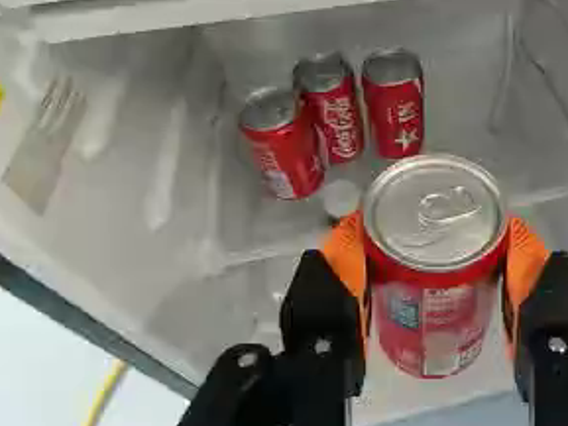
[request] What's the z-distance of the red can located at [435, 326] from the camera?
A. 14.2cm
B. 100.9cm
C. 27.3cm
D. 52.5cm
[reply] A
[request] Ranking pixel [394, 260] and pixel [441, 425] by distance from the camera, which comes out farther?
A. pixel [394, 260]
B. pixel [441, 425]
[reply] B
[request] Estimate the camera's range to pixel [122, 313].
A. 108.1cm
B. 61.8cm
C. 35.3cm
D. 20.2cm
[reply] C
